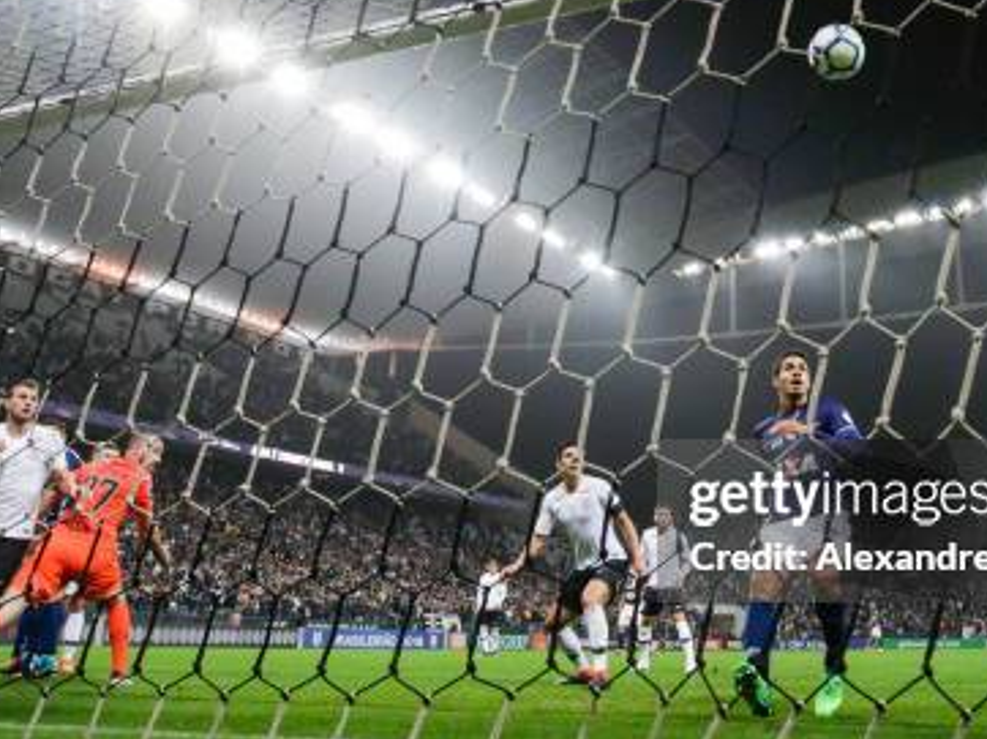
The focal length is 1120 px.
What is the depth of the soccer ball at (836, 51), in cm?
528.9
